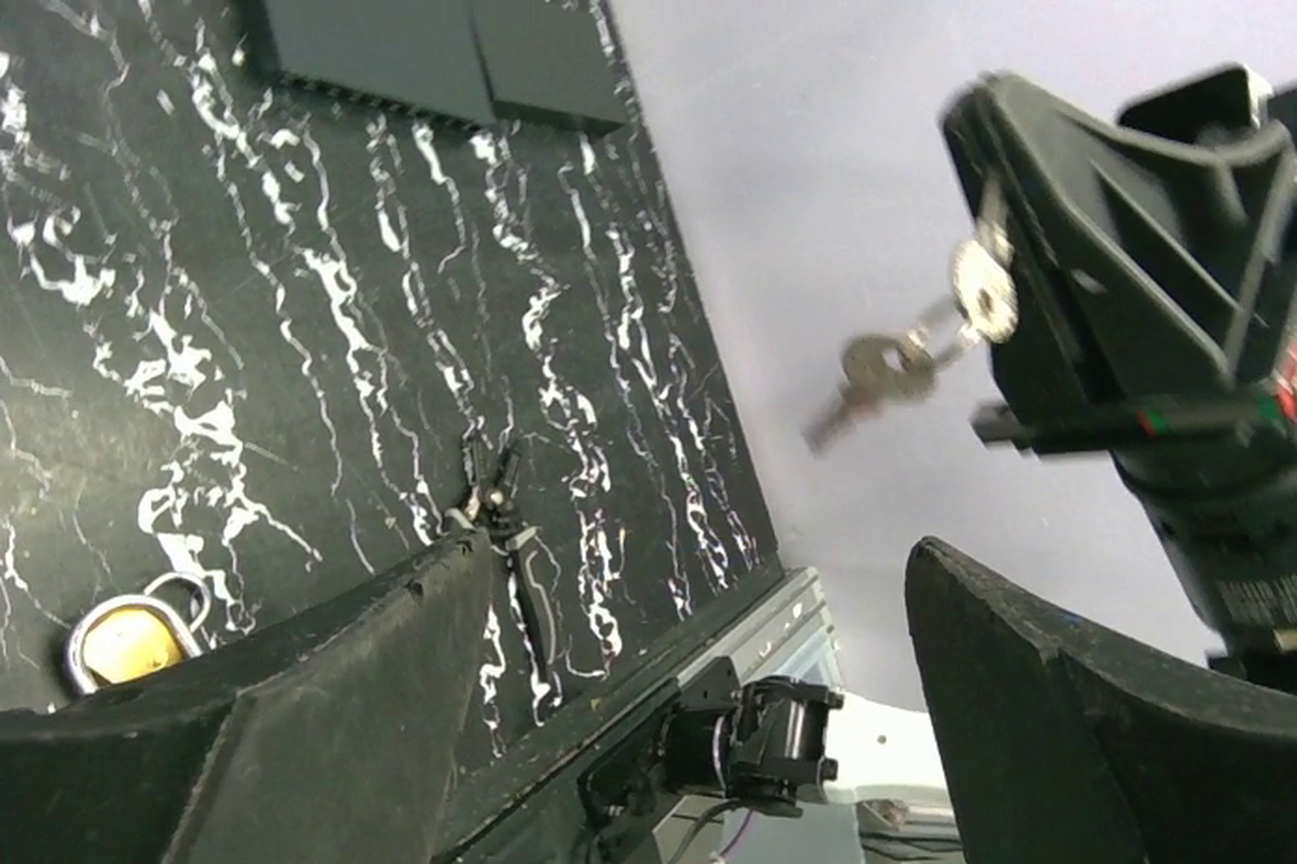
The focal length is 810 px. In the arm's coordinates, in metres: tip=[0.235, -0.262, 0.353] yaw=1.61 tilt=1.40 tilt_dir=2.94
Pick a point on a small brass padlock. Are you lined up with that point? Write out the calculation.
Small brass padlock: at (131, 639)
Where the gripper would land if lowered straight down: (49, 680)
Offset right in the image: about 0.022 m
Offset up in the image: about 0.019 m
Image right, in the arm's axes = (cos(yaw), sin(yaw)) = (cos(1.61), sin(1.61)) = (-0.039, 0.999)
Image up, in the arm's axes = (-sin(yaw), cos(yaw)) = (-0.999, -0.039)
Move = offset right * image right + offset up * image up = 0.022 * (-0.039, 0.999) + 0.019 * (-0.999, -0.039) = (-0.020, 0.021) m
Goal = tip + move = (0.235, -0.262) + (-0.020, 0.021) = (0.215, -0.241) m
Length of the move = sqrt((-0.020)^2 + 0.021^2) = 0.029 m
Lined up (within 0.02 m)? 0.029 >= 0.02, so no
